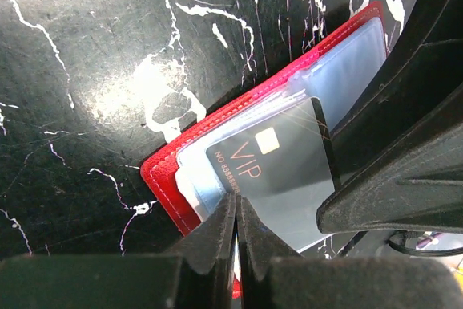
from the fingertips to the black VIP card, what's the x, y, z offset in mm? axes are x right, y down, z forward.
(21, -22, -7)
